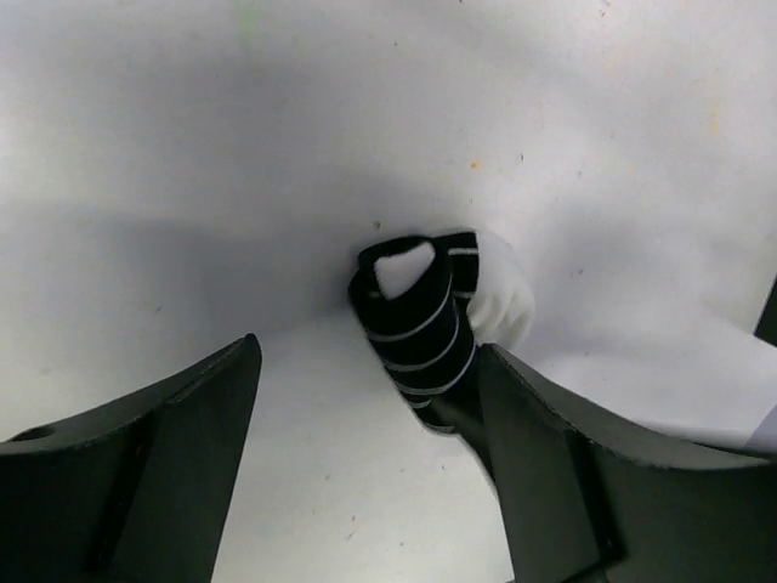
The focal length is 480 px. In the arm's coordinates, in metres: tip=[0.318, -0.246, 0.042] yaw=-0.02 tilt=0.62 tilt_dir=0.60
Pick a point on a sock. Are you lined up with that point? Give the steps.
Sock: pixel (401, 290)
Going straight down, the gripper lands at: (325, 302)
Error right in the image ~ 0.017 m
Error up in the image ~ 0.013 m
Image right, in the arm's axes = (cos(yaw), sin(yaw)) = (cos(-0.02), sin(-0.02)) = (1.000, -0.020)
Image up, in the arm's axes = (-sin(yaw), cos(yaw)) = (0.020, 1.000)
Move = error right * image right + error up * image up = 0.017 * (1.000, -0.020) + 0.013 * (0.020, 1.000) = (0.017, 0.013) m
New position = tip + move = (0.318, -0.246) + (0.017, 0.013) = (0.335, -0.233) m
Length of the move = sqrt(0.017**2 + 0.013**2) = 0.021 m
Lined up (within 0.02 m)? 0.021 >= 0.02, so no
